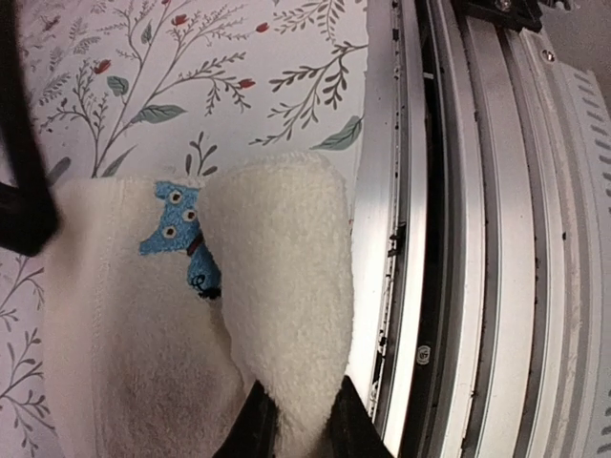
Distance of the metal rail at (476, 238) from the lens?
12.7 cm
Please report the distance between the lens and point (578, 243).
12.2 cm
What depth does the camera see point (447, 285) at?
13.0 cm
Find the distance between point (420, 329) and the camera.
13.2 cm
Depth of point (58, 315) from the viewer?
11.4 cm
